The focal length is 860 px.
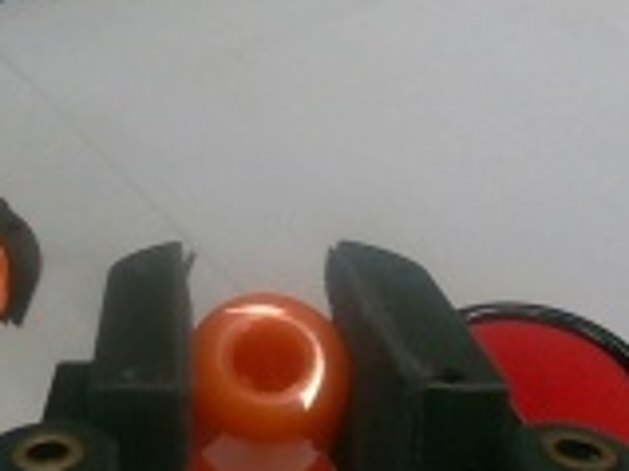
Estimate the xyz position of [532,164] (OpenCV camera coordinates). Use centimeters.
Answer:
(7.7, -2.5, 32.7)

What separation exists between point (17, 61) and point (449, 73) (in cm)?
21.0

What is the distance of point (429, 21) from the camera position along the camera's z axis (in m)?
0.424

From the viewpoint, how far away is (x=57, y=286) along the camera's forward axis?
0.283m

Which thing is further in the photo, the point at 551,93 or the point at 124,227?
the point at 551,93

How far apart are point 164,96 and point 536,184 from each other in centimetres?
16.5

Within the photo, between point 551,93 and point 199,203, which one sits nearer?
point 199,203

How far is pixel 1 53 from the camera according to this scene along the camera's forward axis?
43.0cm

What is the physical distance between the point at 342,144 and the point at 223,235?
0.228 ft

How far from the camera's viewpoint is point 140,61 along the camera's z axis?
413 millimetres

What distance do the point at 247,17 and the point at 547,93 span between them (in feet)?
0.520

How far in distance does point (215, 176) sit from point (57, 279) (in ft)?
0.253

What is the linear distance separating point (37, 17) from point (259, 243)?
0.244 metres

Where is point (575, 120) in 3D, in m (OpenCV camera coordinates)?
(0.098, -0.044, 0.350)

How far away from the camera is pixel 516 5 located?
1.420 feet

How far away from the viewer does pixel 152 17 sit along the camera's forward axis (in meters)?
0.452

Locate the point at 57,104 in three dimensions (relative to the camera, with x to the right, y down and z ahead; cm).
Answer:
(-11.9, -6.0, 38.5)

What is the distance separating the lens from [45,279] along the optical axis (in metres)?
0.287

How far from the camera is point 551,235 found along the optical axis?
294 millimetres

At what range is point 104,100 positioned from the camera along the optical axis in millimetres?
385
